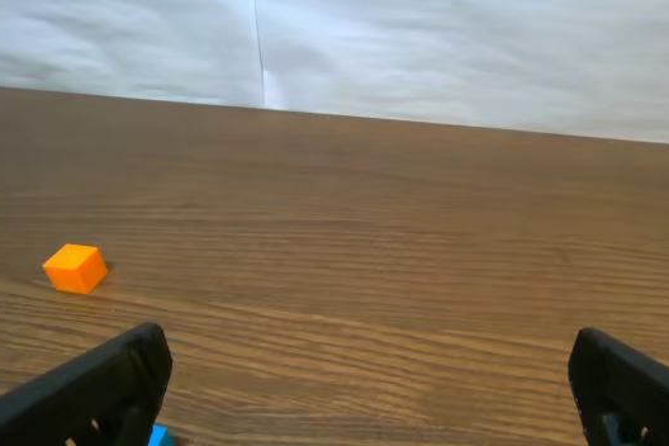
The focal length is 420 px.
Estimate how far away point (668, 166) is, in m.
0.524
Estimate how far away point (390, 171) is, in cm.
48.9
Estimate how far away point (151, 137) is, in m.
0.540
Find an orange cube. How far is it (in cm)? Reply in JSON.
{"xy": [75, 267], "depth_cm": 30.6}
